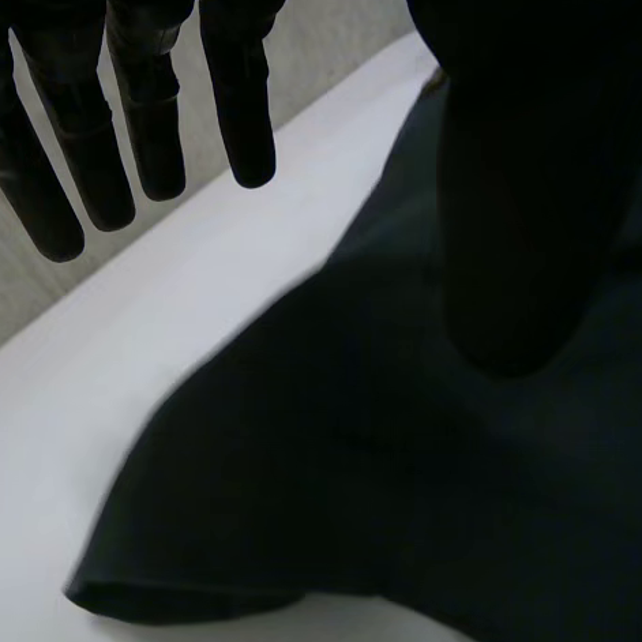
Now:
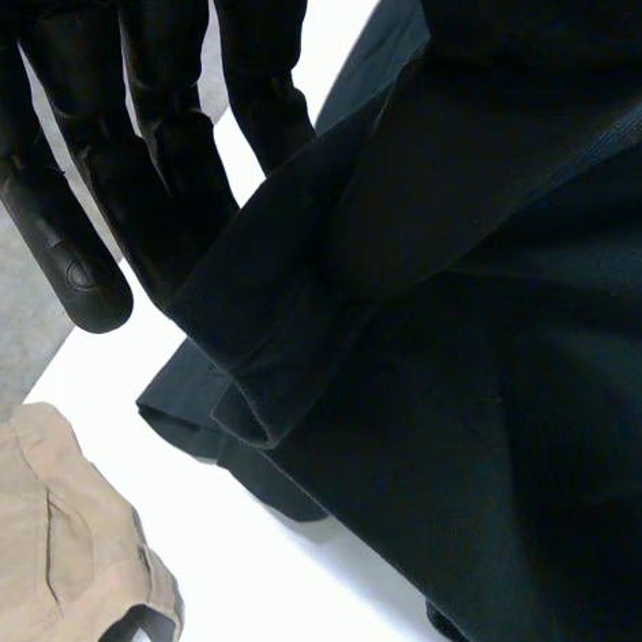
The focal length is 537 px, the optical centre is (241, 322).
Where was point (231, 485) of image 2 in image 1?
out of view
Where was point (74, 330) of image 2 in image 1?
out of view
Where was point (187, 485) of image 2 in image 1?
out of view
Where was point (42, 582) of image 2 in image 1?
out of view
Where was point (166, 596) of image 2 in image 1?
out of view
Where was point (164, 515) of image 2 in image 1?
out of view
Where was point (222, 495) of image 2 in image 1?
out of view
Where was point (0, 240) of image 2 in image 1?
out of view
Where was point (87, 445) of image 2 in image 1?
out of view
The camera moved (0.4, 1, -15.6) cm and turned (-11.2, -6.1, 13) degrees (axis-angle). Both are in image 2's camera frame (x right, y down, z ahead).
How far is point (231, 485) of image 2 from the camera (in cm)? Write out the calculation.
Match in image 1: out of view, so can't triangulate
Depth by eye ≈ 30.6 cm
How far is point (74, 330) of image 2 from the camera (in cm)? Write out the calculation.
Match in image 1: out of view, so can't triangulate
Depth by eye ≈ 69.1 cm
